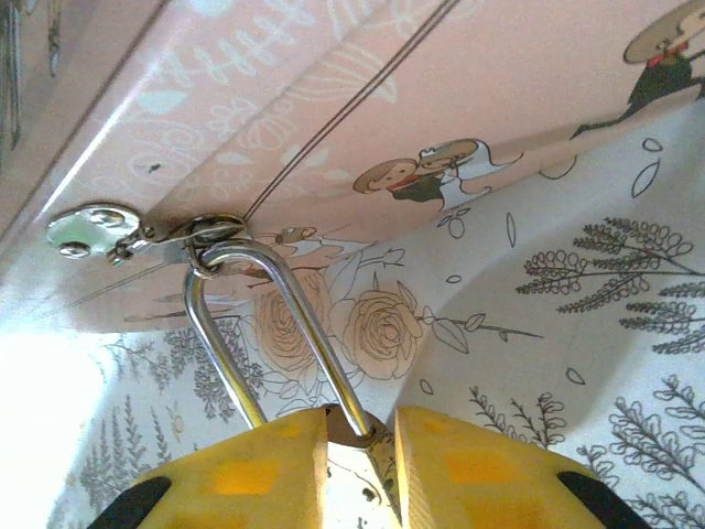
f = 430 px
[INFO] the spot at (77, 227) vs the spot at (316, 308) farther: the spot at (316, 308)
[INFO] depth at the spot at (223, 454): 7.1 cm
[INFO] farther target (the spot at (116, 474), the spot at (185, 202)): the spot at (116, 474)
